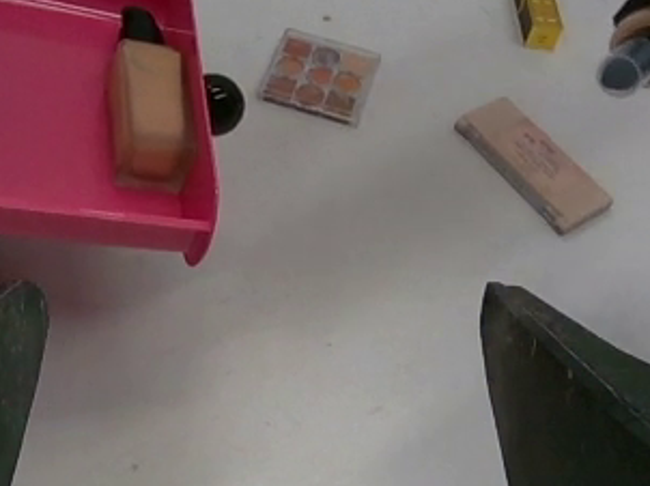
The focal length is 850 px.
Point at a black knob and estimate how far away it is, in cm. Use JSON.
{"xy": [222, 91], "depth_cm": 40.3}
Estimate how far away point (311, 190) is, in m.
0.528
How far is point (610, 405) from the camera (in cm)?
9.0
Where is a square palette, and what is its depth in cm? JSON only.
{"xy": [317, 76], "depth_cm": 58.1}
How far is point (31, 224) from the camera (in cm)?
32.7
